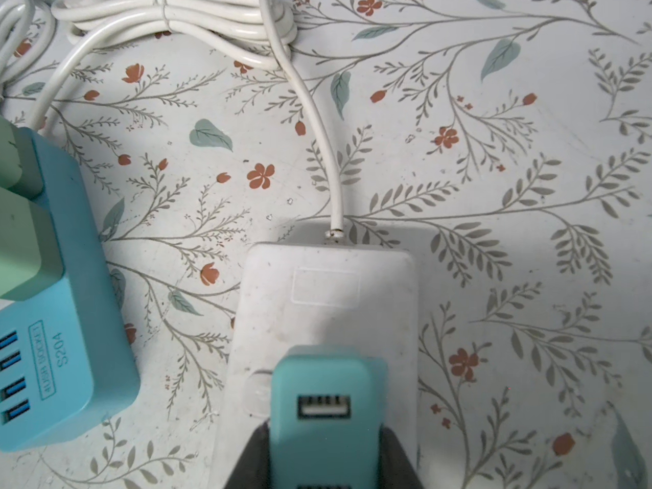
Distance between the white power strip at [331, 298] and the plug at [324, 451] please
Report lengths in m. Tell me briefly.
~0.071 m
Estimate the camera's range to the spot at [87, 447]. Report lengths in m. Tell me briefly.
Maybe 0.169 m.
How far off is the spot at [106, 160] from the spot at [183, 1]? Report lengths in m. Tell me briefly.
I'd say 0.105 m.
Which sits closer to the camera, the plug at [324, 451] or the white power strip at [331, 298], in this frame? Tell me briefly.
Looks like the plug.
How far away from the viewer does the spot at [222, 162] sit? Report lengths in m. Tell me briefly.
Depth: 0.210 m.
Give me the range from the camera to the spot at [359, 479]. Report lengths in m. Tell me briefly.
It's 0.077 m away.
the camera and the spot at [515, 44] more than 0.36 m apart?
Nope.
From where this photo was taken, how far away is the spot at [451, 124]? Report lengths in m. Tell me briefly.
Looks like 0.197 m.
